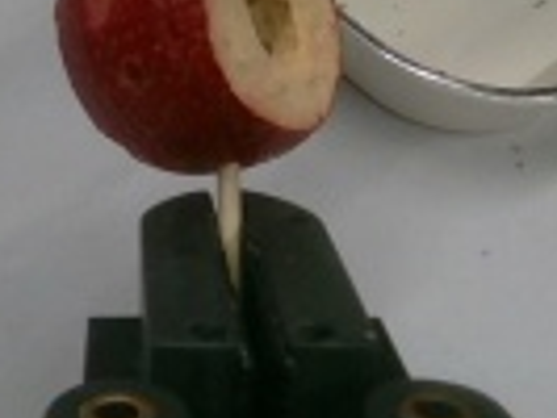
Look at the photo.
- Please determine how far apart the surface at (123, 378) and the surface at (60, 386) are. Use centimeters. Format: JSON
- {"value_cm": 5.5}
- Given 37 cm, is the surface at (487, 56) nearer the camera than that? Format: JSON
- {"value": true}
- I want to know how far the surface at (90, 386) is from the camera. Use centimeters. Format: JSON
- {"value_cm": 7.3}
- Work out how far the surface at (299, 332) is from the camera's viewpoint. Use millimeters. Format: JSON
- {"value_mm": 77}
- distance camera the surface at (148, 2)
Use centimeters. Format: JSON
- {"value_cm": 8.1}
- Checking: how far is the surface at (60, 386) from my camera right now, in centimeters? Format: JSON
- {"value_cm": 13.2}
